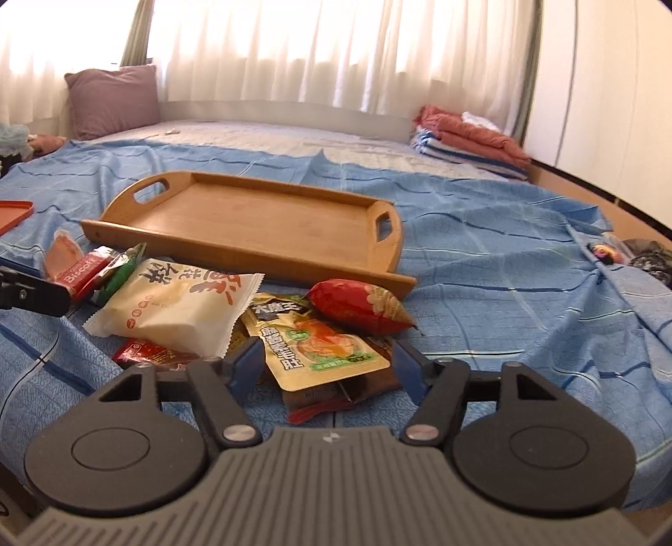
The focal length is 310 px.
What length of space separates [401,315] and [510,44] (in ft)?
6.426

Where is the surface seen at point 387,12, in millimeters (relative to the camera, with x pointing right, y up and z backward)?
(287, 1356, -1238)

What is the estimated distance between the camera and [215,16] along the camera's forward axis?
1.271 meters

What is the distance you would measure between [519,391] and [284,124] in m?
1.805

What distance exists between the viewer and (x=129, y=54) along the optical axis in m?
1.203

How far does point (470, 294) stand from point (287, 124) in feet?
5.318

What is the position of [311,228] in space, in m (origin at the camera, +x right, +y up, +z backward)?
(-0.026, 0.049, -0.387)

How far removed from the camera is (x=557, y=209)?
71.8cm

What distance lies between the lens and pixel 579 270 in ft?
1.372

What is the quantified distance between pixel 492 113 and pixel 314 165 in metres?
1.458

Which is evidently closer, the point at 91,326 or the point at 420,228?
the point at 91,326

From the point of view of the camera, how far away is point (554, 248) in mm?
438

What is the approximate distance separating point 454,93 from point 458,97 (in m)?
0.034

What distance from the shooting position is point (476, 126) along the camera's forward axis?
48.53 inches

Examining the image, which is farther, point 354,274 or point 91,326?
point 354,274

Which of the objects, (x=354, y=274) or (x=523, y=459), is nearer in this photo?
(x=523, y=459)

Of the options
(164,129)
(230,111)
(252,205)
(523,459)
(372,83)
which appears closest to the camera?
(523,459)

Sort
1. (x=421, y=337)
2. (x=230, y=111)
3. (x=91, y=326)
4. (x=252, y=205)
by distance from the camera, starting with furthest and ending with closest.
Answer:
(x=230, y=111) → (x=252, y=205) → (x=421, y=337) → (x=91, y=326)

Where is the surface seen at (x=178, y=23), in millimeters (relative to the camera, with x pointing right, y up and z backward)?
(-928, 1469, -1277)

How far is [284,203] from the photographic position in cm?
45.5

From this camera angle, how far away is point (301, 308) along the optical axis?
240 millimetres

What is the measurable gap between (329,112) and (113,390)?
176.0cm

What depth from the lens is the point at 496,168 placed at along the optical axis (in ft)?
4.135
